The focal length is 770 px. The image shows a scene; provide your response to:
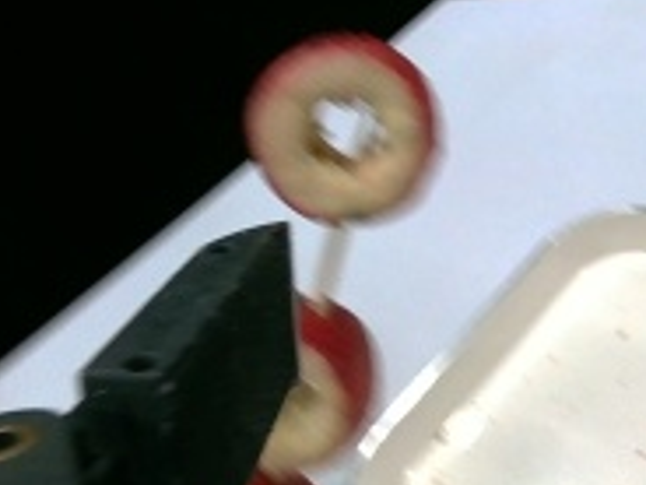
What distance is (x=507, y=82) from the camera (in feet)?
1.478

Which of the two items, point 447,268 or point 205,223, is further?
point 205,223

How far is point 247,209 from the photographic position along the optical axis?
51.6cm

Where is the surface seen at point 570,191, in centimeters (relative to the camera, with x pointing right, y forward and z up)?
(11.1, 33.1, 2.3)

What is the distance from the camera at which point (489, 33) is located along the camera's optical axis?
0.525 m

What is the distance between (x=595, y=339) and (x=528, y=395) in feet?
0.100

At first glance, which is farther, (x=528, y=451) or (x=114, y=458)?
(x=528, y=451)

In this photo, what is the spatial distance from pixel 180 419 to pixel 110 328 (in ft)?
1.428

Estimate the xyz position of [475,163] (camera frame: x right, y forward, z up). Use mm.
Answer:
(81, 399, 42)

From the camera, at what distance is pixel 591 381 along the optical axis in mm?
241

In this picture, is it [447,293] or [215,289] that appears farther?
[447,293]

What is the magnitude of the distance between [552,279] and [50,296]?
41.32 inches

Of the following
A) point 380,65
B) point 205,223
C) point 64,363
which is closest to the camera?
point 380,65

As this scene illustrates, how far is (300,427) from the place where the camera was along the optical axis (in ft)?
0.443

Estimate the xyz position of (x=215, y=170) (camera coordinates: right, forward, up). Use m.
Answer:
(-0.163, 1.278, 0.116)

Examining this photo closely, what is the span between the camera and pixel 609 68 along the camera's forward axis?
15.49 inches

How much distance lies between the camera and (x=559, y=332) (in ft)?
0.878

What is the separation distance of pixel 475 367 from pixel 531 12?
33.0cm

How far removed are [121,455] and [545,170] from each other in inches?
12.35

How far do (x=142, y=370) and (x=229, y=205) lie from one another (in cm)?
46.5

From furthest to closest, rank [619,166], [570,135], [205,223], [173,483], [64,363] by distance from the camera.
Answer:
[205,223] > [64,363] > [570,135] > [619,166] > [173,483]

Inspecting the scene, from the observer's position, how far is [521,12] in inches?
20.60

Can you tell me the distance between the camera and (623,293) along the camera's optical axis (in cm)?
26.2
